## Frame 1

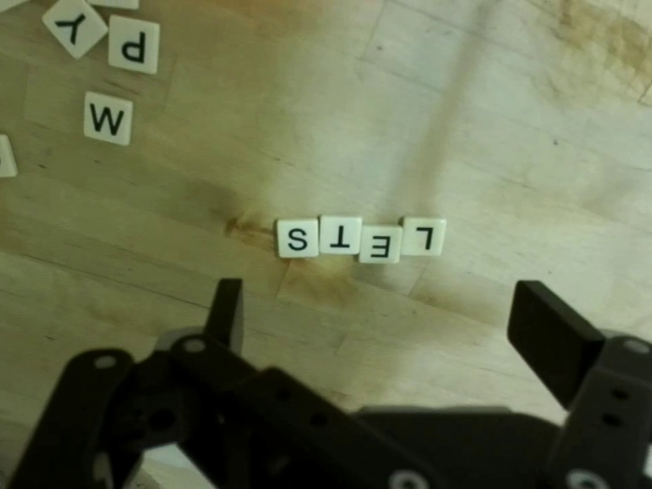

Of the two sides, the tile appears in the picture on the left.
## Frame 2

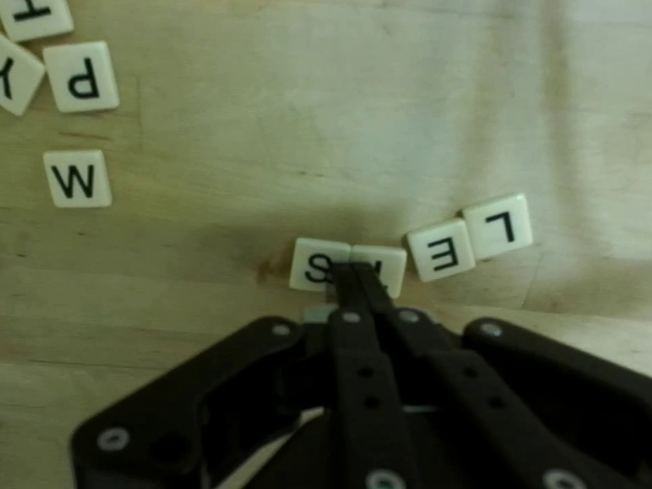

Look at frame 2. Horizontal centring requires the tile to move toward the right.
